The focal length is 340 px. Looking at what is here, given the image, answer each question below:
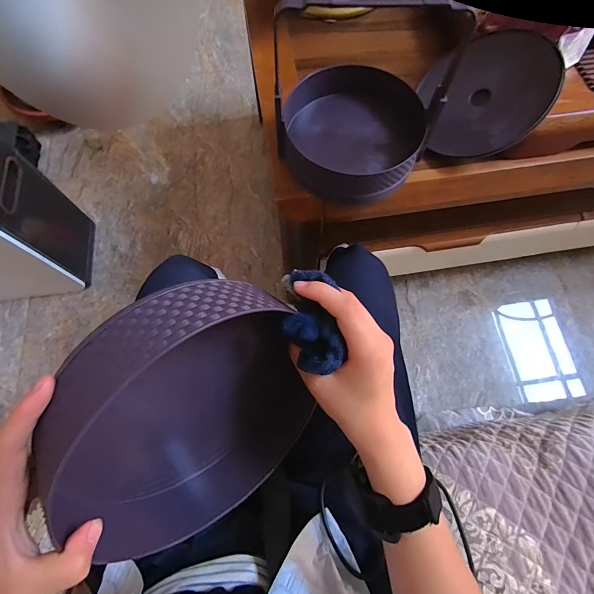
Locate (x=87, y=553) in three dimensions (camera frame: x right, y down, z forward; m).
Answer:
(-0.125, 0.153, 0.200)

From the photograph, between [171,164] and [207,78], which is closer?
[171,164]

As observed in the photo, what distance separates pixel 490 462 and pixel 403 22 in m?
0.825

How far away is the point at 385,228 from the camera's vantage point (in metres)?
0.927

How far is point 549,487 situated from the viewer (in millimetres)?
478

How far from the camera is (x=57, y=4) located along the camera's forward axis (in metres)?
1.146

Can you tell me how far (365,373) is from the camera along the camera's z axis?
23.8 centimetres

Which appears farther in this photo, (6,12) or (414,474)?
(6,12)

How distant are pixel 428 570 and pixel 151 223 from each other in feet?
3.541

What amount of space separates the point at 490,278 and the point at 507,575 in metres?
0.787

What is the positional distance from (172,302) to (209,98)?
1313mm

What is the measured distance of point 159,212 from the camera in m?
1.084

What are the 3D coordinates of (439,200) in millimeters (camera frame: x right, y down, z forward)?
(246, -167, 581)

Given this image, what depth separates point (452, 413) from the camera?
2.808ft

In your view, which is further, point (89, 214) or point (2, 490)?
point (89, 214)

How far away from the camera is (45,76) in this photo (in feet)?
4.094

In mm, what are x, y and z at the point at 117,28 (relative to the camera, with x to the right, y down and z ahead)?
(-678, -1014, 1271)

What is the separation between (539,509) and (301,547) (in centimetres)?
34.7

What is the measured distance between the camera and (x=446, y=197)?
0.581 meters

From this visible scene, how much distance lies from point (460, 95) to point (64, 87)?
4.799 feet

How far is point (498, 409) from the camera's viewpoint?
87.4cm

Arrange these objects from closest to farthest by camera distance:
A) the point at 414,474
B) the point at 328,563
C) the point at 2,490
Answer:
the point at 2,490, the point at 414,474, the point at 328,563

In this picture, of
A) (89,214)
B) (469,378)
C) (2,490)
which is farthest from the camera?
(89,214)
